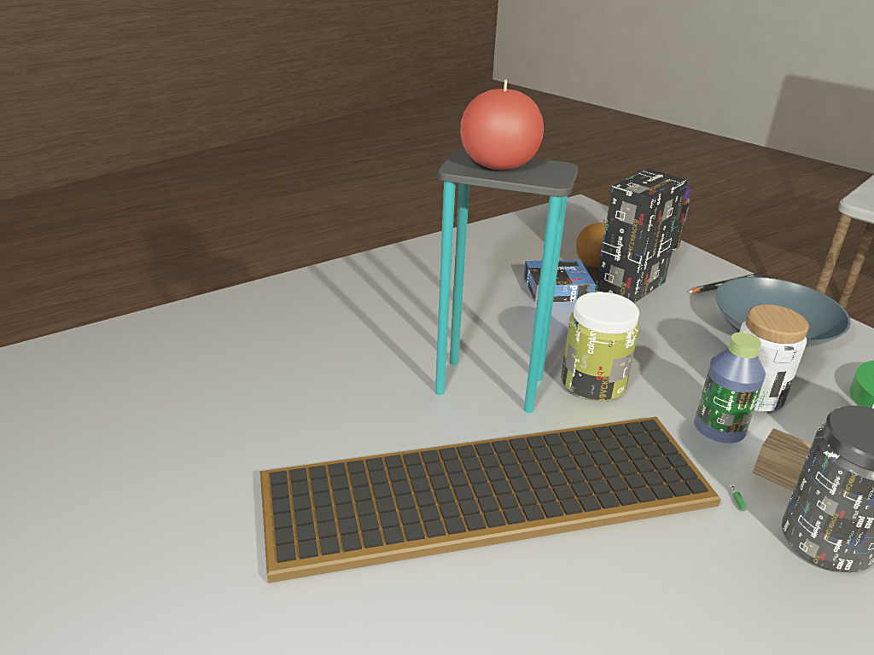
Query: I want to know how far the jar at <777, 350> is from the camera. Answer in a sentence.
Result: It's roughly 0.815 m from the lens.
Query: I want to know how far the keyboard at <473, 495> is from the camera. Answer in a sentence.
Result: It's roughly 0.710 m from the lens.
Query: I want to know how far the bottle at <731, 391> is from the camera. Answer in a sentence.
Result: It's roughly 0.782 m from the lens.
